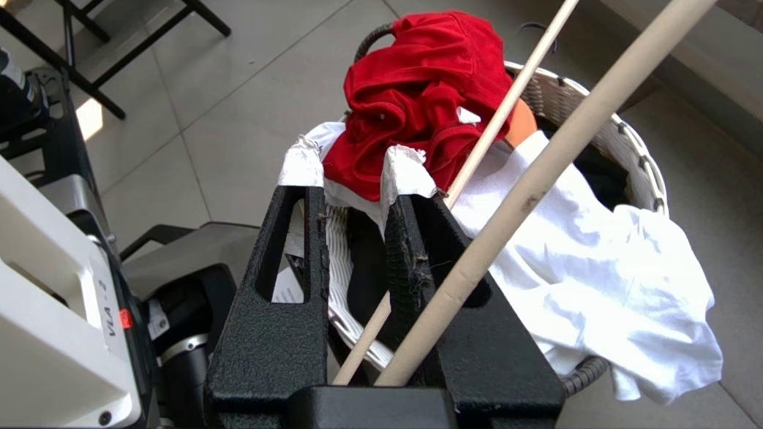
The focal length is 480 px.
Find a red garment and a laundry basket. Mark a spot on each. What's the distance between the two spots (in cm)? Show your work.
Red garment: at (435, 72), depth: about 46.8 cm
Laundry basket: at (552, 94), depth: about 50.5 cm
Offset across the image: about 13.5 cm
Depth offset = 50.5 - 46.8 = 3.7 cm
Straight-line distance = sqrt(offset across the image^2 + depth offset^2) = sqrt(13.5^2 + 3.7^2) = 14.0 cm
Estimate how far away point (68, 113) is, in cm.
72.5
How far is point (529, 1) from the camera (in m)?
0.91
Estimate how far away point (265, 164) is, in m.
1.09
